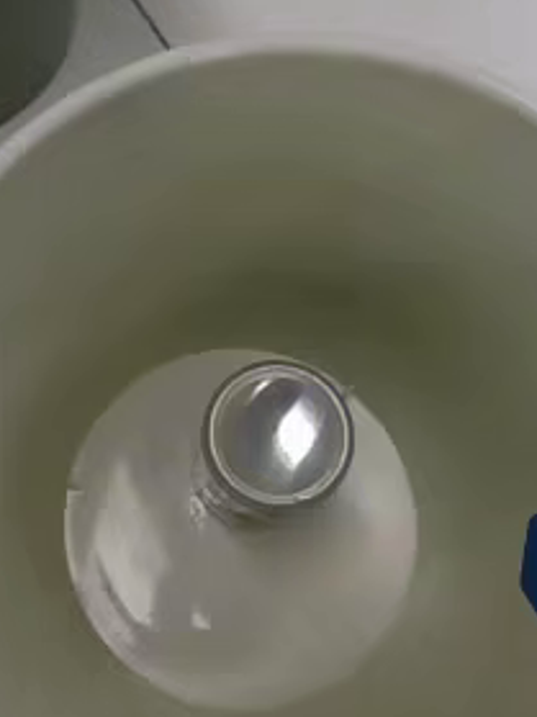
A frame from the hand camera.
Q1. Report the depth value at the surface at <104, 708>. (Unit: mm) Digits only.
A1. 341

Q2. From the camera, how far is the can near <278, 435>? (Unit: mm) Digits only.
A2. 358

Q3. Find the distance between the can near <278, 435> and the surface at <476, 214>. (Unit: mm) Digits only.
A3. 106

